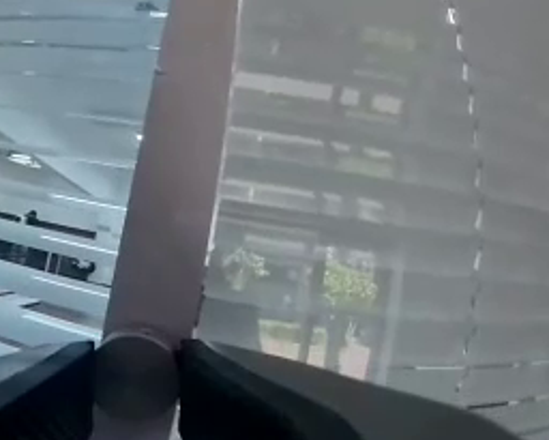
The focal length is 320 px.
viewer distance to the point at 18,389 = 5.5 cm.
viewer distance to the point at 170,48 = 10.4 cm.
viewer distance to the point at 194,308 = 10.6 cm.
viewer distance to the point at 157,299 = 10.2 cm.
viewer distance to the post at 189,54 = 10.6 cm.
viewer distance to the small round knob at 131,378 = 9.7 cm.
